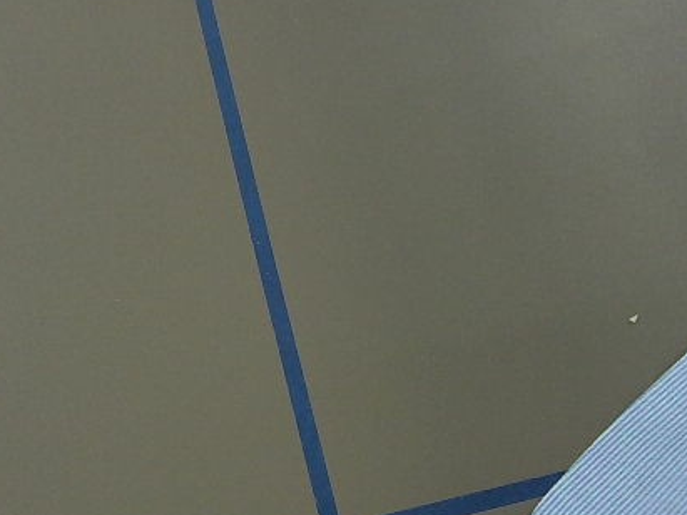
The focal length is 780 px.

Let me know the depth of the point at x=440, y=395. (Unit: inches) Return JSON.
{"estimate_in": 16.5}

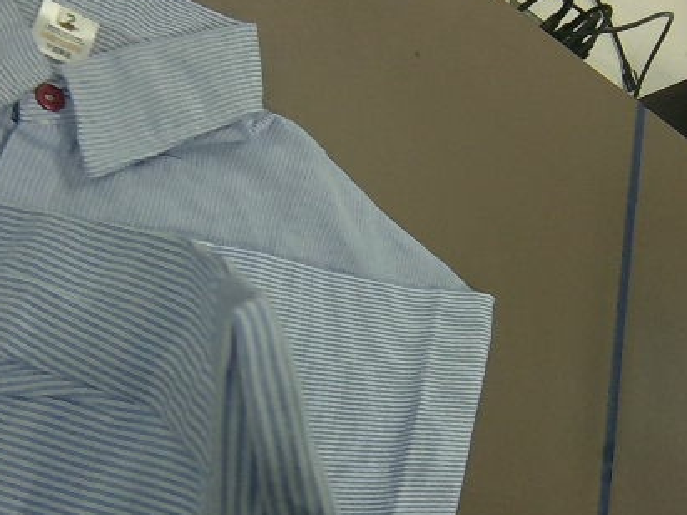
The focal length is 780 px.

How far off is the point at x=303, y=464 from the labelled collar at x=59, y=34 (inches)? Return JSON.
{"estimate_in": 10.0}

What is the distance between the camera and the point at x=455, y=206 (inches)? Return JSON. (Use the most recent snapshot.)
{"estimate_in": 18.7}

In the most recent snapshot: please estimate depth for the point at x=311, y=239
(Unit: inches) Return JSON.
{"estimate_in": 15.8}

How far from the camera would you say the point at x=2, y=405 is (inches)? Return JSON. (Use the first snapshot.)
{"estimate_in": 16.0}

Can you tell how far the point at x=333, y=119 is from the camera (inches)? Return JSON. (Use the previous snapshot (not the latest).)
{"estimate_in": 18.2}

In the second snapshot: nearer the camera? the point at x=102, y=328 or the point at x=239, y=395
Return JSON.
{"estimate": "point at x=239, y=395"}

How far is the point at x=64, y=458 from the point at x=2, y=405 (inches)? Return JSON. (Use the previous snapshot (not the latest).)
{"estimate_in": 1.8}

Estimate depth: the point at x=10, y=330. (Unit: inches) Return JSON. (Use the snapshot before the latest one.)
{"estimate_in": 16.4}

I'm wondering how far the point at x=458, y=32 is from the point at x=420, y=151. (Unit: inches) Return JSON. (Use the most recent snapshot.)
{"estimate_in": 3.7}

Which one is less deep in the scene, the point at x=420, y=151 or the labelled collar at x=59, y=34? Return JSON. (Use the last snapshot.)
{"estimate": "labelled collar at x=59, y=34"}

